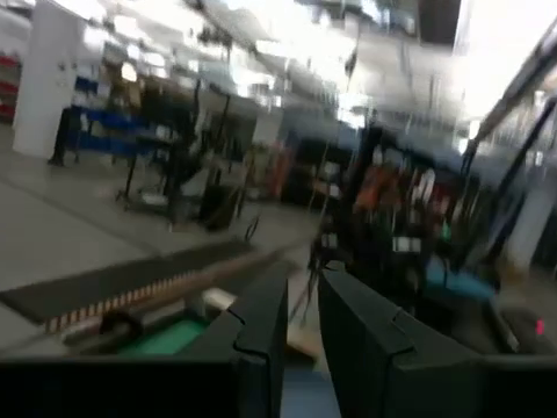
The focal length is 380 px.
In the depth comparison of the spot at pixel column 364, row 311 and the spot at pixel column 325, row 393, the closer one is the spot at pixel column 364, row 311.
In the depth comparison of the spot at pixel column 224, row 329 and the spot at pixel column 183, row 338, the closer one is the spot at pixel column 224, row 329.
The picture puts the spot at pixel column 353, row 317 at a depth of 0.075 m.
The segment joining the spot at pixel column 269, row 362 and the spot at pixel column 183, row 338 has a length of 0.820 m.
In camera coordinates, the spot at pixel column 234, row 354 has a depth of 0.058 m.
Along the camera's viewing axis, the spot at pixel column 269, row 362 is 0.057 m out.
